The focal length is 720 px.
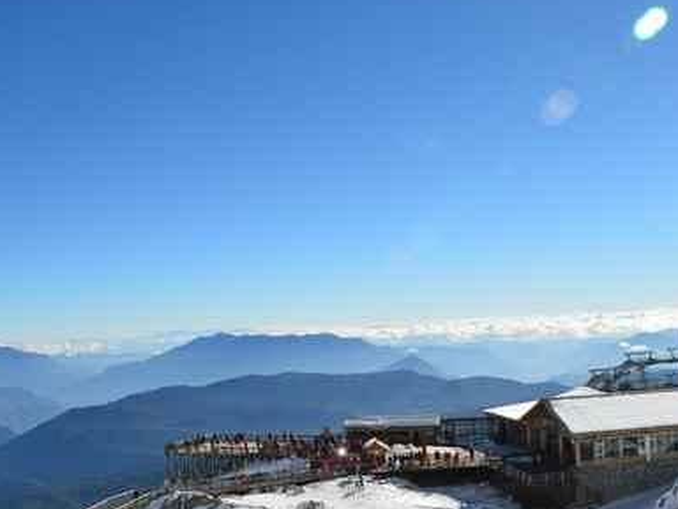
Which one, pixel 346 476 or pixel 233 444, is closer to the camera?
pixel 346 476

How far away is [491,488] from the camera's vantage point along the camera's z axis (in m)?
45.6

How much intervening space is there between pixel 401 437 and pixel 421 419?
2.78 meters

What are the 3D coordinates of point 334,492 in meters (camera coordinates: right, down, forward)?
(-0.24, 13.90, 41.58)

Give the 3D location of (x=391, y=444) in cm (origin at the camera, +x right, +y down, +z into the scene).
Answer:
(402, 1470, 5504)

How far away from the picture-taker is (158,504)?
41.2 meters

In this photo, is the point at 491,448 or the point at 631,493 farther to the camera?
the point at 491,448

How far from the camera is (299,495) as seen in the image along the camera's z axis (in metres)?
41.0

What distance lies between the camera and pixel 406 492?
43281 mm

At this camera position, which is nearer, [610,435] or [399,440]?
[610,435]

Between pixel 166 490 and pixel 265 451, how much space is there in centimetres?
1115

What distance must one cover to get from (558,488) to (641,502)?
4.53m

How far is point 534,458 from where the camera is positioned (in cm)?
4558

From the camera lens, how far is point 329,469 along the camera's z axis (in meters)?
45.7

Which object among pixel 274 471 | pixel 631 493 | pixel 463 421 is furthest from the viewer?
pixel 463 421

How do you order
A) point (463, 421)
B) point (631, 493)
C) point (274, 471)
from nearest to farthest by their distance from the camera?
point (631, 493)
point (274, 471)
point (463, 421)

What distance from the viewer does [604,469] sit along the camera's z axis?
4141 centimetres

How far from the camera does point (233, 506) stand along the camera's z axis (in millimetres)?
38716

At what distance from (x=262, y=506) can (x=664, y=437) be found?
23974mm

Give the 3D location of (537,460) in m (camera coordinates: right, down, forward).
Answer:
(12.61, 13.13, 45.24)

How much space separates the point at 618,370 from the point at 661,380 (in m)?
4.09

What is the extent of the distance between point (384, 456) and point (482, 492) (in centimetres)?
682

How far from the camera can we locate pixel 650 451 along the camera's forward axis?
42129 mm
